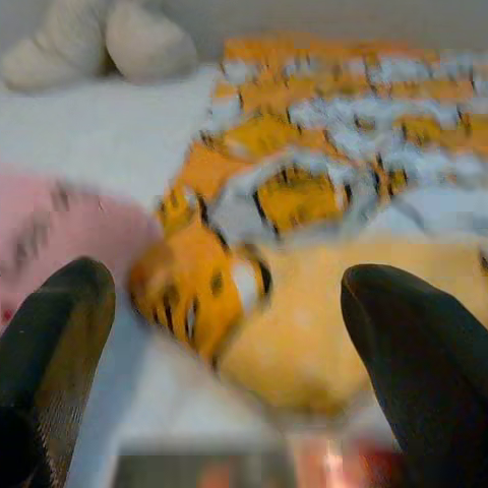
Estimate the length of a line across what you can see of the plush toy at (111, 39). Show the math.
Physical size: about 39.6 cm
Opposite edges: (13, 47), (188, 34)
Apparent size = sqrt((188 - 13)^2 + (47 - 34)^2) = 175 px
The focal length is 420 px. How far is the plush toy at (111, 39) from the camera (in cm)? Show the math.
Distance = focal length * physical size / apparent size = 420 * 39.6 / 175 = 95.0 cm
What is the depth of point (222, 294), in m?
0.274
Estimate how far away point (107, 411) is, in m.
0.256
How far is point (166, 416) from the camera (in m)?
0.241
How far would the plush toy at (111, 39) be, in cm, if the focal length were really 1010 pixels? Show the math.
Distance = focal length * physical size / apparent size = 1010 * 39.6 / 175 = 228.5 cm
